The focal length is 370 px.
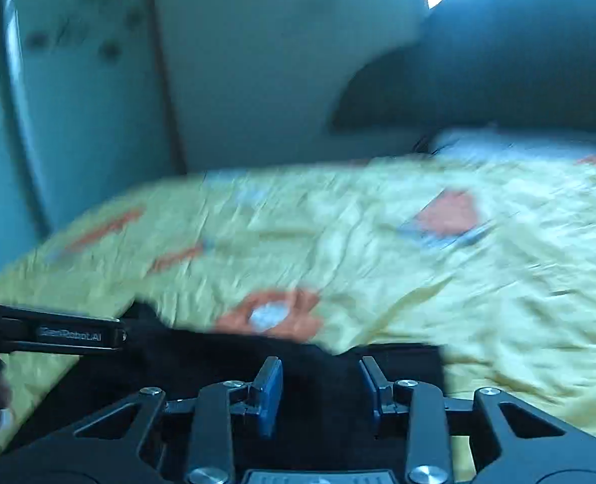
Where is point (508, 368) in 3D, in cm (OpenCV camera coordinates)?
(15.3, 8.9, 22.6)

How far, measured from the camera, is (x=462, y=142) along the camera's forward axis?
1.06 metres

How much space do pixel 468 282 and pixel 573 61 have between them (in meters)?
1.23

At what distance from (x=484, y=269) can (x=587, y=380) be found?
17.2 centimetres

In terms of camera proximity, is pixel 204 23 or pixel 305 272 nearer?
pixel 305 272

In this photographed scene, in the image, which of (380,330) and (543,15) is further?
(543,15)

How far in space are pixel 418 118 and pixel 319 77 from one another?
0.41 meters

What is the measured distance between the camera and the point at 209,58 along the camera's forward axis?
144.7 cm

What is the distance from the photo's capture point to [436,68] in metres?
1.16

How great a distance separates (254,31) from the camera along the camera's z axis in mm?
1341

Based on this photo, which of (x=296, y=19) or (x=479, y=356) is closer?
(x=479, y=356)

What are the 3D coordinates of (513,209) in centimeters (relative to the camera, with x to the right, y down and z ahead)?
(31.4, -5.7, 47.7)

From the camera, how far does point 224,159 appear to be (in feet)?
5.31

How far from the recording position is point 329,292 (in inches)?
14.29

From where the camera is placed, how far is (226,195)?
2.459ft

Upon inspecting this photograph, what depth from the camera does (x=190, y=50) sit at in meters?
1.46

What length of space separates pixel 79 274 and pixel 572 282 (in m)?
0.67

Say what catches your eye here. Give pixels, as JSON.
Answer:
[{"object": "pants", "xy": [324, 394]}]
